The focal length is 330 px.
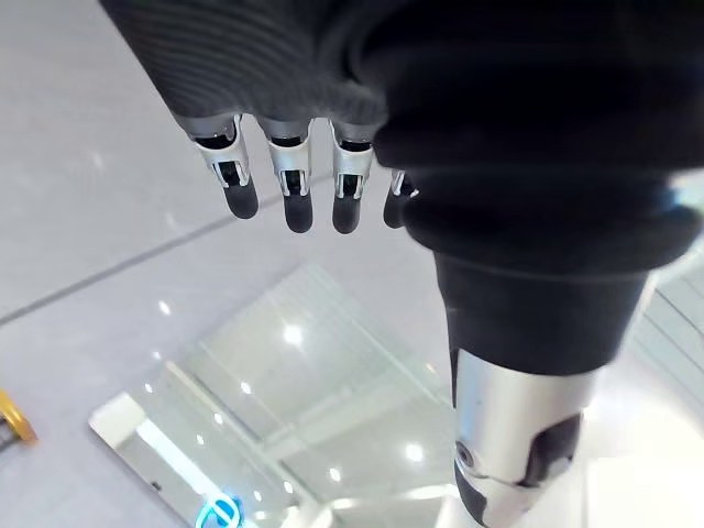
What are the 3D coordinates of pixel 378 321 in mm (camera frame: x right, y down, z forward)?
(39, 109, 738)

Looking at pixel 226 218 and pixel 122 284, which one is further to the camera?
pixel 226 218

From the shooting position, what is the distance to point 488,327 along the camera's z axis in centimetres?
6.7

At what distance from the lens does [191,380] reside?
0.537 meters

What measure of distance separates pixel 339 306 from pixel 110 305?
401 millimetres

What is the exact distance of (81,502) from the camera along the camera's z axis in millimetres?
403

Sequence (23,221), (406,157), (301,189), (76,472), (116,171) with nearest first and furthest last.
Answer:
(406,157) → (301,189) → (76,472) → (23,221) → (116,171)

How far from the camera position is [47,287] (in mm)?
505

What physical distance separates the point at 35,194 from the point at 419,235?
73.4cm

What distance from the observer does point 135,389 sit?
493mm

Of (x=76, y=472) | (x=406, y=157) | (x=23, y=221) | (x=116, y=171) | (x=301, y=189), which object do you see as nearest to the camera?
(x=406, y=157)

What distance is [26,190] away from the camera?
0.536m

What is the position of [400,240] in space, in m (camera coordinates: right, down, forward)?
(0.102, -0.084, 0.858)

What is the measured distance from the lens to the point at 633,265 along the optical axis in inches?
1.87

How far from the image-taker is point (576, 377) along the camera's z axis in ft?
0.209

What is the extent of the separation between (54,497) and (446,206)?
58.5 centimetres

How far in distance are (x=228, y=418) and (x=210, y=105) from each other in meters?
0.571

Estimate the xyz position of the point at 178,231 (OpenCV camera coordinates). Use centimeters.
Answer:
(-35.1, -7.9, 63.6)

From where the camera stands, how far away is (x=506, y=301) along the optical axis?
0.063 metres

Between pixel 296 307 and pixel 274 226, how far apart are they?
0.191 meters

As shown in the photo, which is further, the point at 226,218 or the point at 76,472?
the point at 226,218

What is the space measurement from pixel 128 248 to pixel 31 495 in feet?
1.221

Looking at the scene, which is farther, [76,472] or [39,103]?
[39,103]
